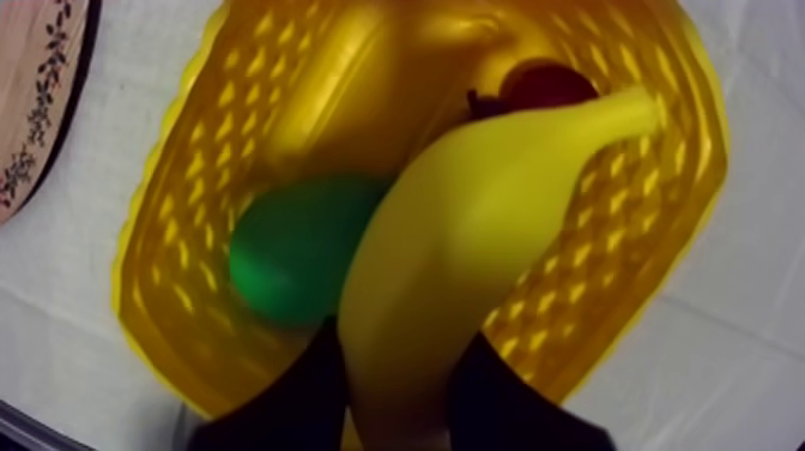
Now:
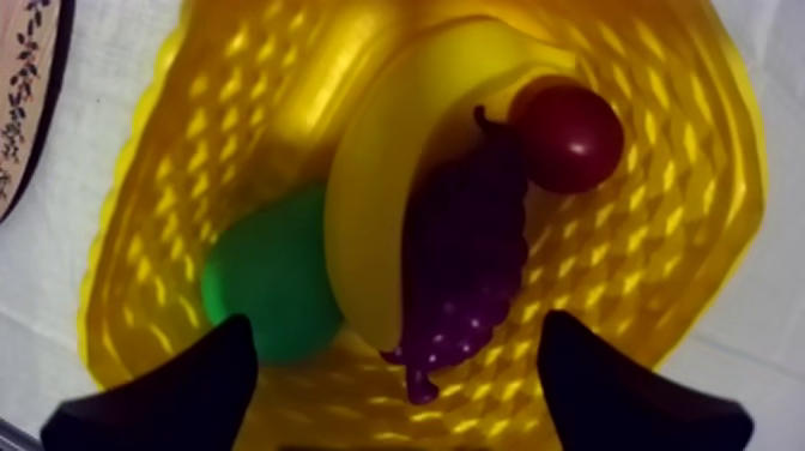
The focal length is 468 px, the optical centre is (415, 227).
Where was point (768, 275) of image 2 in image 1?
[752, 247]
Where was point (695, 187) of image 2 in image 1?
[668, 151]
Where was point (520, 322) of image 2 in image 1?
[515, 284]
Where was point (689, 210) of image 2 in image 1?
[663, 172]
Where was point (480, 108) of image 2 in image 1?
[473, 92]
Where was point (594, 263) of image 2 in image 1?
[580, 226]
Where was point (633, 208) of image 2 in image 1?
[613, 174]
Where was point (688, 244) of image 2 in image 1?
[663, 201]
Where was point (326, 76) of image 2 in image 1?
[334, 61]
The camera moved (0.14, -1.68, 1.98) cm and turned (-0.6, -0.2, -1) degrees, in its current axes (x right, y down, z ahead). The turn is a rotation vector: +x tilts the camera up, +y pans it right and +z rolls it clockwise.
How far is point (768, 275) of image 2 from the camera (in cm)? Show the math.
Match in image 1: (752, 247)
Lens distortion: too large to triangulate
Depth ≈ 24.9 cm
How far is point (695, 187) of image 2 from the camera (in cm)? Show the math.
Match in image 1: (668, 151)
Lens distortion: too large to triangulate
Depth ≈ 15.1 cm
